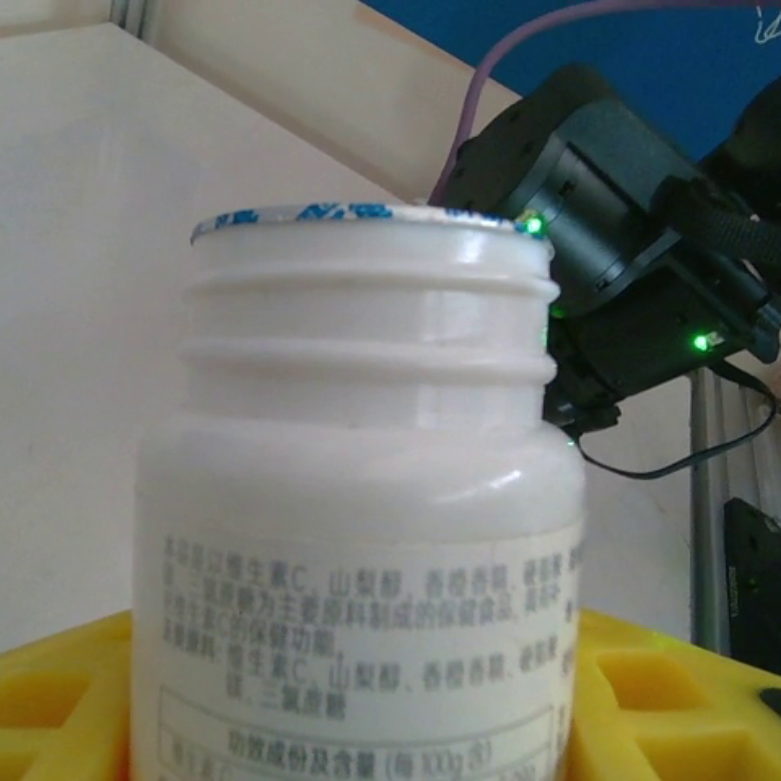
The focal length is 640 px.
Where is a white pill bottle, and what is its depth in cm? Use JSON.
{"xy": [362, 508], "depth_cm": 5.0}
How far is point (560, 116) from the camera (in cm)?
19.6
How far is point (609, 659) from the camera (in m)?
0.07
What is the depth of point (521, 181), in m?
0.20
